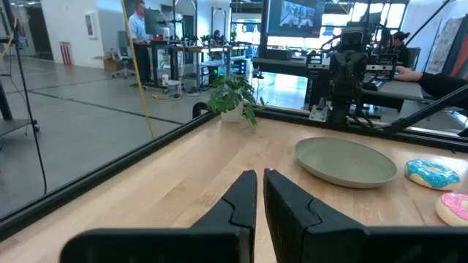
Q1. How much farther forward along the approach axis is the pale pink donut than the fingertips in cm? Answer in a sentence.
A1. Looking down the gripper's axis, the fingertips are behind the pale pink donut by 19.6 centimeters.

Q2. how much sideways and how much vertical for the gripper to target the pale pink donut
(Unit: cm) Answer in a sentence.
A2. Centering the claw on the pale pink donut means moving it 30.9 centimeters to the right and 15.8 centimeters down.

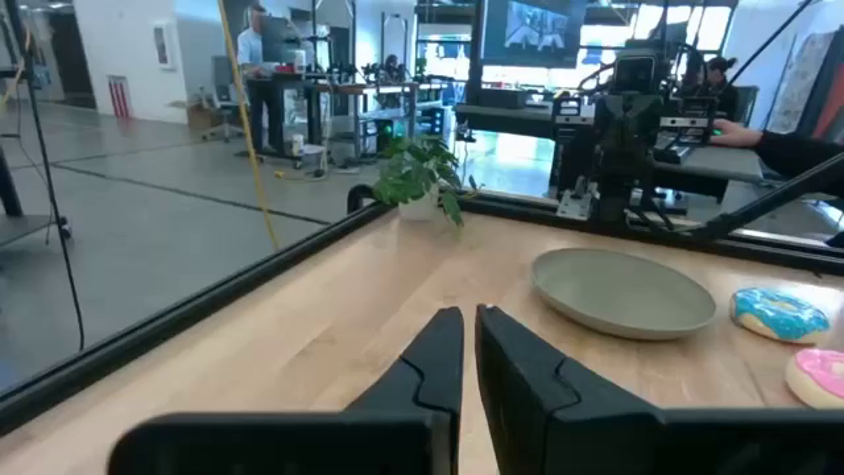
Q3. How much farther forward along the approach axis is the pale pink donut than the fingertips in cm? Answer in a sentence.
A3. Looking down the gripper's axis, the fingertips are behind the pale pink donut by 19.3 centimeters.

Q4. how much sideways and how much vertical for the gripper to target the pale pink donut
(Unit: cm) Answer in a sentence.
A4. Centering the claw on the pale pink donut means moving it 30.6 centimeters to the right and 15.8 centimeters down.

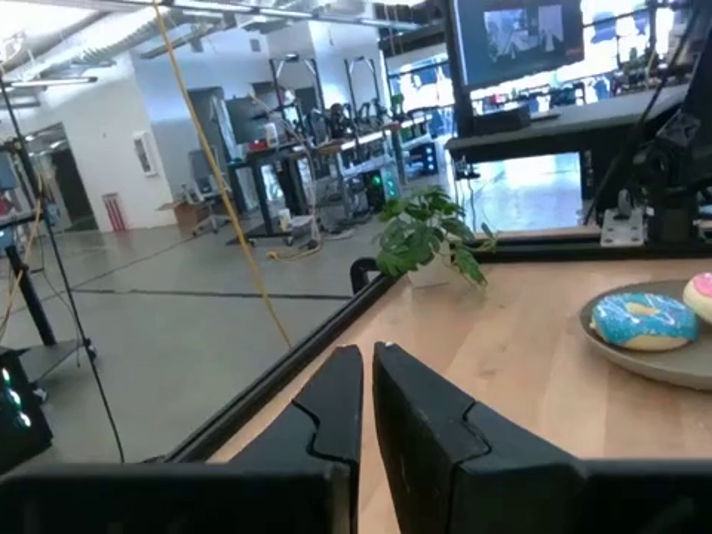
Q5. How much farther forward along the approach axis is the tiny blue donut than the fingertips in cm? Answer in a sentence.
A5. Looking down the gripper's axis, the fingertips are behind the tiny blue donut by 28.8 centimeters.

